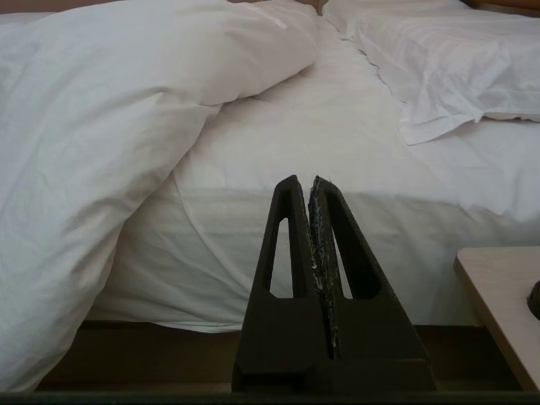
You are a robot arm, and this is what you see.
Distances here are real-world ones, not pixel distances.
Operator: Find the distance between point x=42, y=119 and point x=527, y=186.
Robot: My estimate is 59.8 centimetres.
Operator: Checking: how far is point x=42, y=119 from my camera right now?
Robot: About 43.3 centimetres from the camera.
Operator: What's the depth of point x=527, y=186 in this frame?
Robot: 45.0 centimetres, roughly.
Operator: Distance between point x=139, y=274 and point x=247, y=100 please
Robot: ~33.3 centimetres
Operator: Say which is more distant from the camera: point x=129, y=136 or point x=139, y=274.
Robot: That's point x=139, y=274.
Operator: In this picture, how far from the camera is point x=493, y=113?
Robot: Roughly 51.9 centimetres.
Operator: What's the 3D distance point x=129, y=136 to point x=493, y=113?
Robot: Estimated: 49.7 centimetres.
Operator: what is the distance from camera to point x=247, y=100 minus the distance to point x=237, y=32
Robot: Around 9.3 centimetres deeper.
